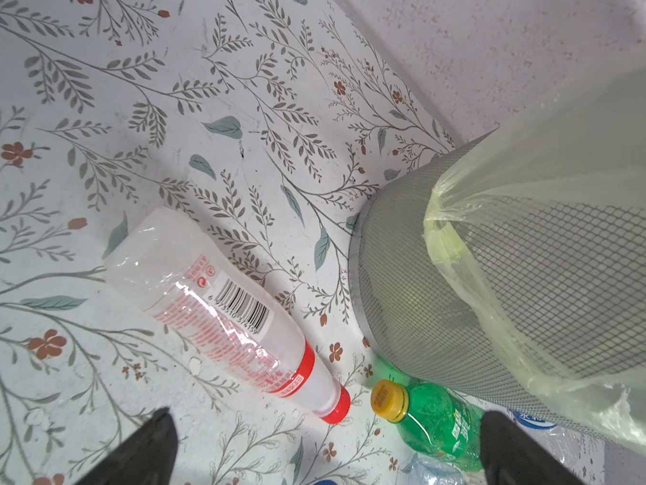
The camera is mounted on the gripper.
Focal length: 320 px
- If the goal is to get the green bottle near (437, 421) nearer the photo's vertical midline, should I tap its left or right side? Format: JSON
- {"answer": "right"}
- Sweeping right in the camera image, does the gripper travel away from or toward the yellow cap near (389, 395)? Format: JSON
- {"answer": "toward"}
